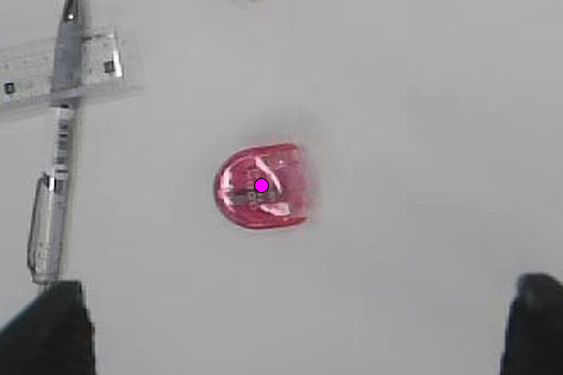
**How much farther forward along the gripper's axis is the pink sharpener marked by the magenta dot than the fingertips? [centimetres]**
About 22.3 cm

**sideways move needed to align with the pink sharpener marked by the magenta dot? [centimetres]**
1.0 cm left

